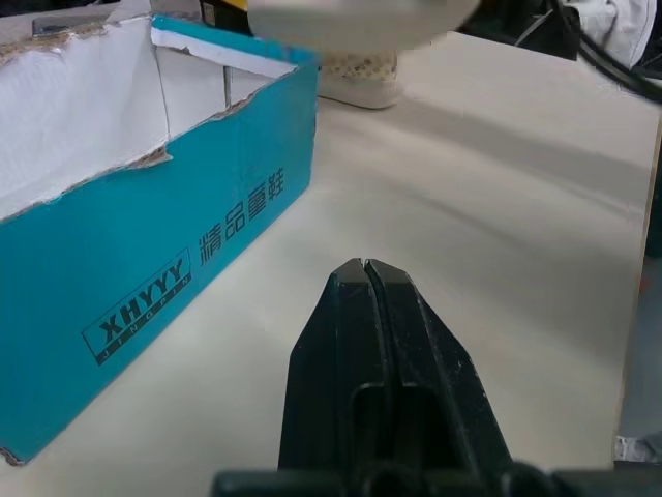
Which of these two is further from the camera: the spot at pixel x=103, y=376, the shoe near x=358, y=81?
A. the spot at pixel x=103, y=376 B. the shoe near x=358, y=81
B
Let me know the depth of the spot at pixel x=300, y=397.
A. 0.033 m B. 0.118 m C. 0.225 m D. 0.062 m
D
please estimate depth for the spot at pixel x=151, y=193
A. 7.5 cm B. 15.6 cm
B
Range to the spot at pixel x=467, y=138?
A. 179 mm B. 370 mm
B
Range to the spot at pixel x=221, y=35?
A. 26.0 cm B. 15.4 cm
A
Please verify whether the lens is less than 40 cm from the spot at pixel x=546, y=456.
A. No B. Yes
B
